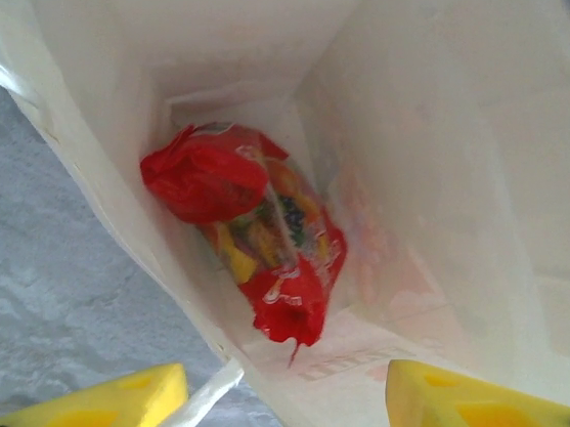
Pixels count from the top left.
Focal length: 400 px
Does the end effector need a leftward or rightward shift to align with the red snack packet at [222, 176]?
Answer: I'm going with left.
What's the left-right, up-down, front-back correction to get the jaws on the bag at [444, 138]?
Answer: Shift 7.8 cm right, 2.9 cm up and 12.6 cm forward.
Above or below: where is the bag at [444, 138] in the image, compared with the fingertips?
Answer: In the image, the bag at [444, 138] is above the fingertips.
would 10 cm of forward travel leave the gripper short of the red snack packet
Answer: yes
